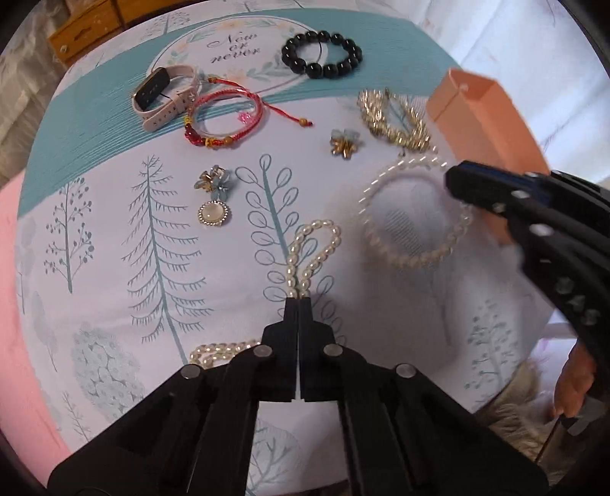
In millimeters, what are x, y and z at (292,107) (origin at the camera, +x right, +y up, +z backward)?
(-5, 107, -168)

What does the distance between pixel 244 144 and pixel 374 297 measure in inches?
5.45

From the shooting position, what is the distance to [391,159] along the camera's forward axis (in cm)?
16.5

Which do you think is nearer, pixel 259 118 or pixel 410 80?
pixel 259 118

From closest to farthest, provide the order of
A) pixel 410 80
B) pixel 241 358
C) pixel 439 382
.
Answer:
pixel 241 358, pixel 439 382, pixel 410 80

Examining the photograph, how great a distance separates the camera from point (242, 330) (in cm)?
13.0

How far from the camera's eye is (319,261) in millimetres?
143

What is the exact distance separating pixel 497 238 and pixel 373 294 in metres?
0.14

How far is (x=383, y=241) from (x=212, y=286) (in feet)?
0.37

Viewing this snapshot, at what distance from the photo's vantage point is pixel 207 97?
0.16 m

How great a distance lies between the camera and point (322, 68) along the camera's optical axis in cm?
17.2

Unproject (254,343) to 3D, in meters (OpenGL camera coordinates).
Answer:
(-0.027, -0.062, -0.129)

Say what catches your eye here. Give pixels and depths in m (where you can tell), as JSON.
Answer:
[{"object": "printed cloth", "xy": [160, 244], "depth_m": 0.137}, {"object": "black bead bracelet", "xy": [322, 54]}, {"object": "peach box", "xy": [492, 122]}]

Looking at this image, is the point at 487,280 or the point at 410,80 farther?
the point at 410,80

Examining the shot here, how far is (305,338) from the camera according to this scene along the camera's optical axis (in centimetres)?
9.0

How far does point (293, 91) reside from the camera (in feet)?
0.57

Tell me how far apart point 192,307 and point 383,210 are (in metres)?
0.14

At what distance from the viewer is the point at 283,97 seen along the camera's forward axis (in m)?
0.17
